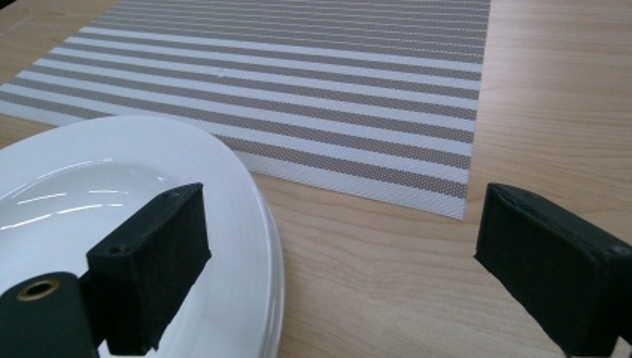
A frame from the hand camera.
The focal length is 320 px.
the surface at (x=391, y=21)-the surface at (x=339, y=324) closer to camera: The surface at (x=339, y=324).
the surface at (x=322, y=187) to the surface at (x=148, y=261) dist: 14.7 centimetres.
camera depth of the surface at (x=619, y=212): 17.5 centimetres.
